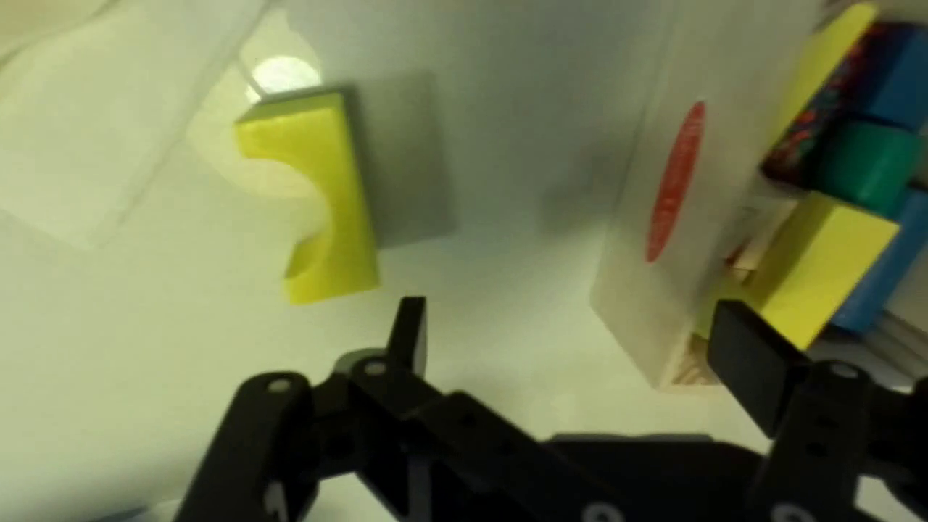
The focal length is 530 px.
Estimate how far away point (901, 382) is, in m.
0.201
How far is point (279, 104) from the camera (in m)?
0.168
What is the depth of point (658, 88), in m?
0.193
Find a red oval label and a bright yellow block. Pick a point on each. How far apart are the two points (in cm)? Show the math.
Red oval label: pixel (684, 154), depth ≈ 17.3 cm
Bright yellow block: pixel (832, 240), depth ≈ 17.6 cm
Gap across the image ≈ 5.7 cm
Depth gap = 17.6 - 17.3 = 0.3 cm
Distance = sqrt(gap across the image^2 + depth gap^2) = sqrt(5.7^2 + 0.3^2) = 5.7 cm
